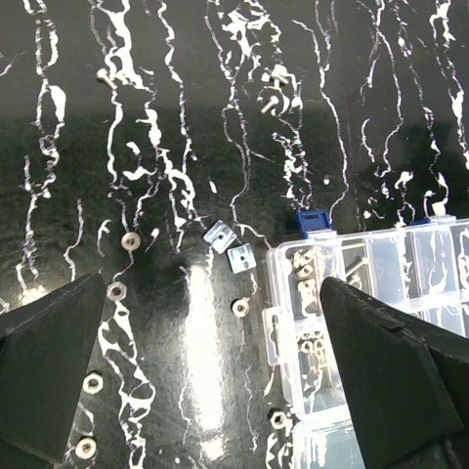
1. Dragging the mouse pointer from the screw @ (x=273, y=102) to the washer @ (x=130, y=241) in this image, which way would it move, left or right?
Left.
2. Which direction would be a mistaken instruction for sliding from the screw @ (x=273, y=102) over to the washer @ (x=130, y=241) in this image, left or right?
Right.
